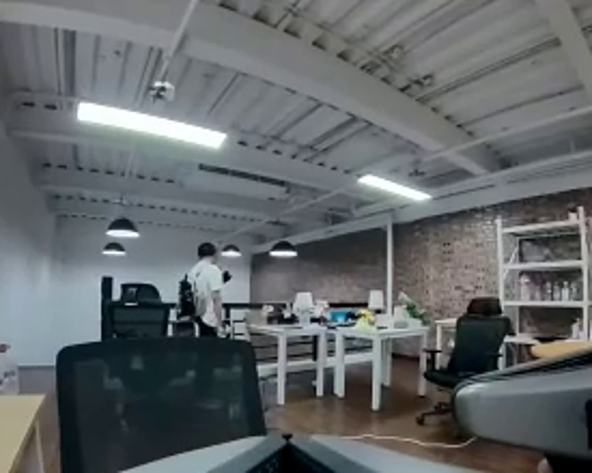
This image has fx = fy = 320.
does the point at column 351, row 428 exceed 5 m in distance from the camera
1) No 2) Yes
1)
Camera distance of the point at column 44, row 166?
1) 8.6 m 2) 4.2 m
2)
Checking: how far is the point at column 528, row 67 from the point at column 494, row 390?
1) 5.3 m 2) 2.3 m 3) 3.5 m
3)
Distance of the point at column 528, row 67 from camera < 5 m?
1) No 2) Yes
2)
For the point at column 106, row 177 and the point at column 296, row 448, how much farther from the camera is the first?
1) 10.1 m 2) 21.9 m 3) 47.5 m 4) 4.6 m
4)
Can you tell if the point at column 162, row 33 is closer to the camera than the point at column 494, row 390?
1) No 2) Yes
1)
